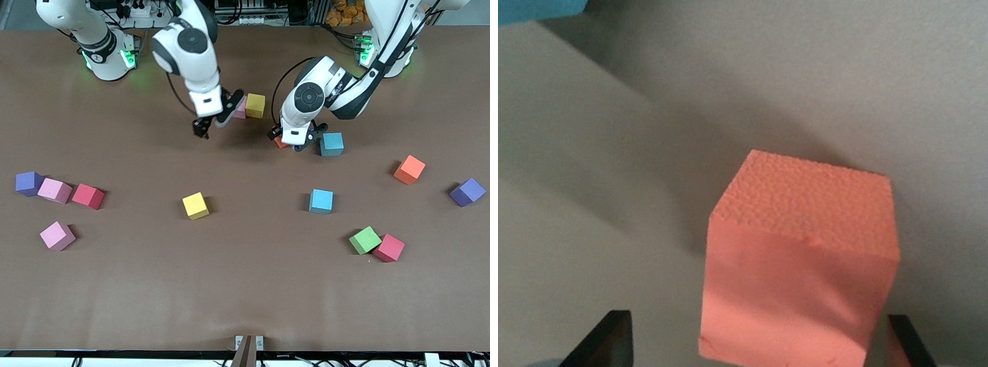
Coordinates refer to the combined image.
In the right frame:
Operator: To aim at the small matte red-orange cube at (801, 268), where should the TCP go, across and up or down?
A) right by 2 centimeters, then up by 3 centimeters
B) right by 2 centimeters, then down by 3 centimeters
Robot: A)
